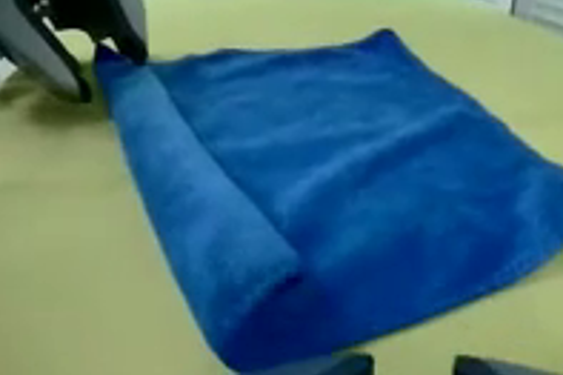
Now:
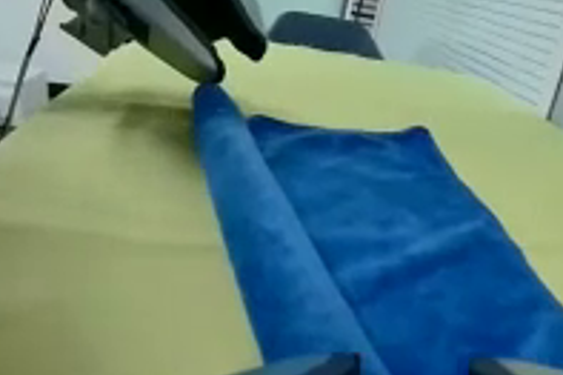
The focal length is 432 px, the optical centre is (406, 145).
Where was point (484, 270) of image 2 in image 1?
[472, 142]
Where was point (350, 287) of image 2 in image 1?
[343, 175]
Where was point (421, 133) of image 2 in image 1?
[387, 35]
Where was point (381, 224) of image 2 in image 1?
[364, 119]
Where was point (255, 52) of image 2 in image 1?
moved
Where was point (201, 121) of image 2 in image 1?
moved
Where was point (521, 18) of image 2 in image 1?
out of view
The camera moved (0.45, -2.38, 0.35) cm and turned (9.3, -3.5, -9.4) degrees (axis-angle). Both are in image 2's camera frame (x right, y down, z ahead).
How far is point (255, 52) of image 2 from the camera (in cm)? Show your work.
Match in image 1: it moved, so can't triangulate
Estimated depth ≈ 32.1 cm
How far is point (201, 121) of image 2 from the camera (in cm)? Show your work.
Match in image 1: it moved, so can't triangulate
Estimated depth ≈ 26.9 cm
